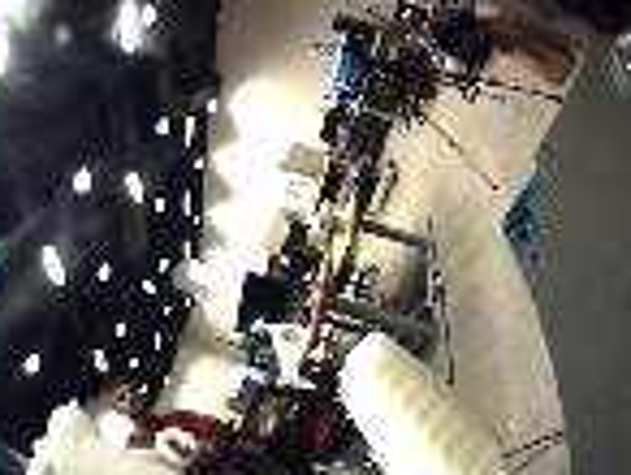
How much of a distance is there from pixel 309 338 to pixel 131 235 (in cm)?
474.1

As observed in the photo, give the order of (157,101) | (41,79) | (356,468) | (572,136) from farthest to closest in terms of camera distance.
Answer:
(157,101), (41,79), (356,468), (572,136)

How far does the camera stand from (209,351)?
748.0 centimetres

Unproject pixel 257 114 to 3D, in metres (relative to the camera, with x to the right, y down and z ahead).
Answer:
(-1.111, -2.391, 5.990)

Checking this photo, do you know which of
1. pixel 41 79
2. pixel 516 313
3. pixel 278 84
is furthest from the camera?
pixel 278 84

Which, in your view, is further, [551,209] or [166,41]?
[166,41]

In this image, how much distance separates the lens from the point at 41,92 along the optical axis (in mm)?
2517

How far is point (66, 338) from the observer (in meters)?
4.239

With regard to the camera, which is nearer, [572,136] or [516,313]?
[572,136]

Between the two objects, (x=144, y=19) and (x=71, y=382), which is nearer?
(x=144, y=19)

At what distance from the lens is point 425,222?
2.901 m

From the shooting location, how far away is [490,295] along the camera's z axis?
65.87 inches

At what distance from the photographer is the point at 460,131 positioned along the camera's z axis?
8.519 ft

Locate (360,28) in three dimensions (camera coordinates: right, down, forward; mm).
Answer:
(758, -3138, 4336)

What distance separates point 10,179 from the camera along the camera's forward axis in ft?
8.303

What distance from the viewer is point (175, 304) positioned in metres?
7.672

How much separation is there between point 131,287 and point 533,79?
21.376 feet

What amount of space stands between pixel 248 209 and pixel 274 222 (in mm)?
782

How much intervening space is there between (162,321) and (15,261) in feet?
15.387

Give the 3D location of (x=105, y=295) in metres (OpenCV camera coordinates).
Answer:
(-3.589, 1.100, 4.973)

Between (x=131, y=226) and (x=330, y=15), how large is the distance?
503.3 cm

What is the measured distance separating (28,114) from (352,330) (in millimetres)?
4119

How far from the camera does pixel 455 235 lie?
227.3 cm
